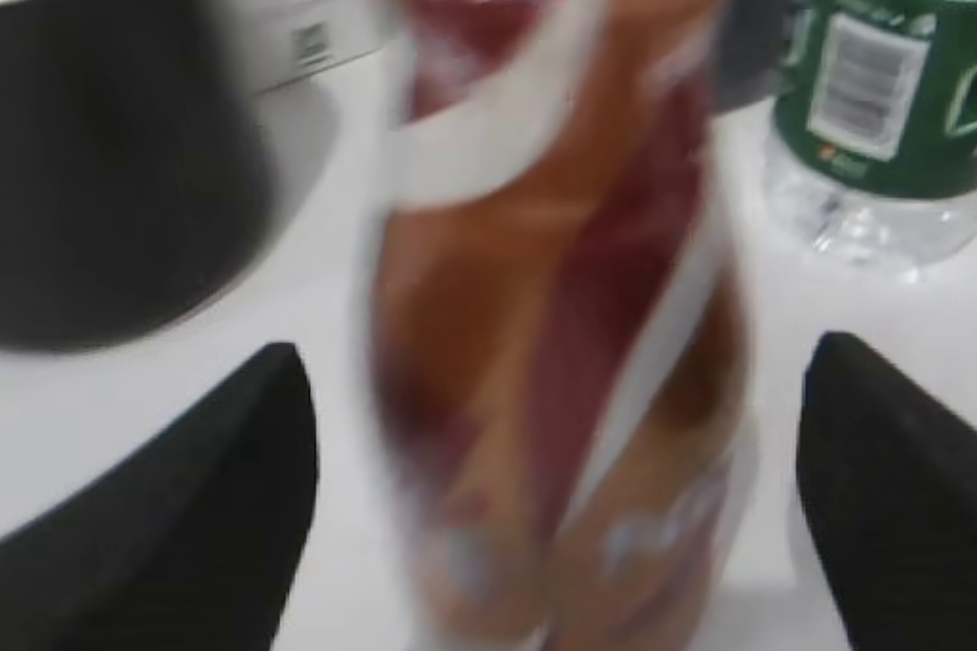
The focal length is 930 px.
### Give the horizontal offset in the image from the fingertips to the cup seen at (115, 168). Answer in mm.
Maybe 91 mm left.

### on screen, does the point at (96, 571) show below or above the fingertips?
The point at (96, 571) appears below the fingertips in the photo.

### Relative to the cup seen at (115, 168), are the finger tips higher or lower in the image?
In the image, the finger tips appear lower than the cup seen at (115, 168).

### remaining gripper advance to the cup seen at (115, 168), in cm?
That'd be 8.4 cm.

